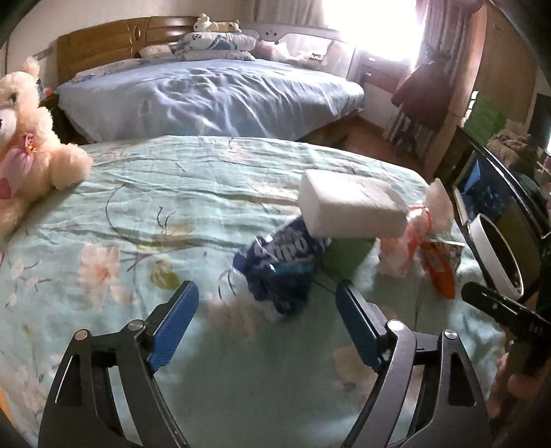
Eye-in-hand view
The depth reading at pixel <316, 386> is 0.11 m.
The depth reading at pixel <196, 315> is 0.13 m.
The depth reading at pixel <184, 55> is 1.16 m.
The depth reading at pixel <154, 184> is 0.22 m.
